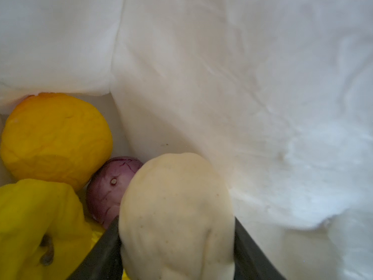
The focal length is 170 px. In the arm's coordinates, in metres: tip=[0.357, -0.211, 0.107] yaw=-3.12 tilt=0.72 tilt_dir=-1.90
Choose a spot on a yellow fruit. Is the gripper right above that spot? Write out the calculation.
Yellow fruit: at (2, 229)
Spot straight below the gripper: (173, 227)
Gap right in the picture ≈ -0.077 m
Gap up in the picture ≈ 0.007 m
Picture right, in the arm's axes = (cos(yaw), sin(yaw)) = (cos(-3.12), sin(-3.12)) = (-1.000, -0.022)
Picture up, in the arm's axes = (-sin(yaw), cos(yaw)) = (0.022, -1.000)
Move = gap right × picture right + gap up × picture up = -0.077 × (-1.000, -0.022) + 0.007 × (0.022, -1.000) = (0.077, -0.005) m
Target = tip + move = (0.357, -0.211) + (0.077, -0.005) = (0.434, -0.216) m
Distance to move = √(0.077² + (-0.005)²) = 0.077 m
Lined up (within 0.02 m)? 0.077 ≥ 0.02, so no
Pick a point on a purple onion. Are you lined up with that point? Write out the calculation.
Purple onion: at (111, 185)
Spot straight below the gripper: (173, 227)
Gap right in the picture ≈ -0.036 m
Gap up in the picture ≈ 0.019 m
Picture right, in the arm's axes = (cos(yaw), sin(yaw)) = (cos(-3.12), sin(-3.12)) = (-1.000, -0.022)
Picture up, in the arm's axes = (-sin(yaw), cos(yaw)) = (0.022, -1.000)
Move = gap right × picture right + gap up × picture up = -0.036 × (-1.000, -0.022) + 0.019 × (0.022, -1.000) = (0.036, -0.018) m
Target = tip + move = (0.357, -0.211) + (0.036, -0.018) = (0.393, -0.229) m
Distance to move = √(0.036² + (-0.018)²) = 0.040 m
Lined up (within 0.02 m)? 0.040 ≥ 0.02, so no
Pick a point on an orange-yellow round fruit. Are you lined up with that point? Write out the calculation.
Orange-yellow round fruit: at (55, 138)
Spot straight below the gripper: (173, 227)
Gap right in the picture ≈ -0.071 m
Gap up in the picture ≈ 0.048 m
Picture right, in the arm's axes = (cos(yaw), sin(yaw)) = (cos(-3.12), sin(-3.12)) = (-1.000, -0.022)
Picture up, in the arm's axes = (-sin(yaw), cos(yaw)) = (0.022, -1.000)
Move = gap right × picture right + gap up × picture up = -0.071 × (-1.000, -0.022) + 0.048 × (0.022, -1.000) = (0.072, -0.046) m
Target = tip + move = (0.357, -0.211) + (0.072, -0.046) = (0.429, -0.257) m
Distance to move = √(0.072² + (-0.046)²) = 0.085 m
Lined up (within 0.02 m)? 0.085 ≥ 0.02, so no
